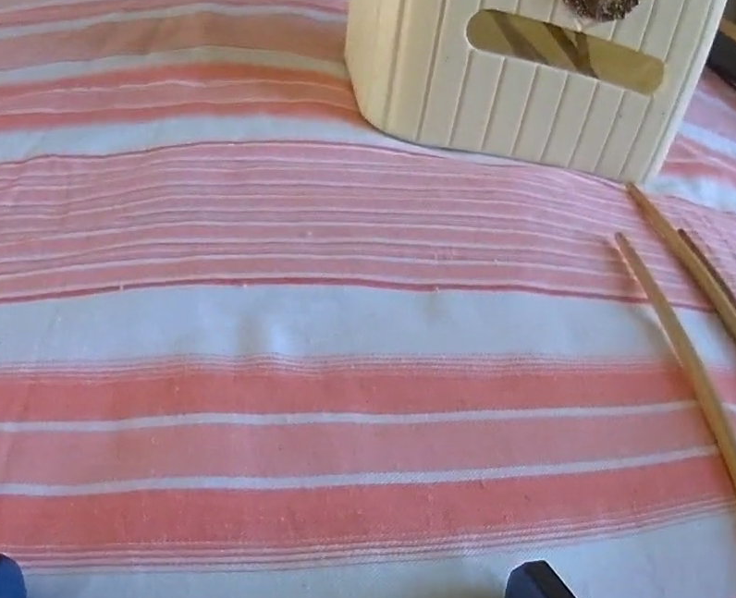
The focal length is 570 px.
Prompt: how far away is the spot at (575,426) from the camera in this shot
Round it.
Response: About 14 cm.

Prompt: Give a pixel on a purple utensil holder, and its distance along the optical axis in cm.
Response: No purple utensil holder in view.

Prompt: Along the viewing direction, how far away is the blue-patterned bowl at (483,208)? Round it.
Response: Not in this picture.

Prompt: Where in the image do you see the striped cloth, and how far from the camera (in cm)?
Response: (177,252), 17 cm

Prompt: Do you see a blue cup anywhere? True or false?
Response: False.

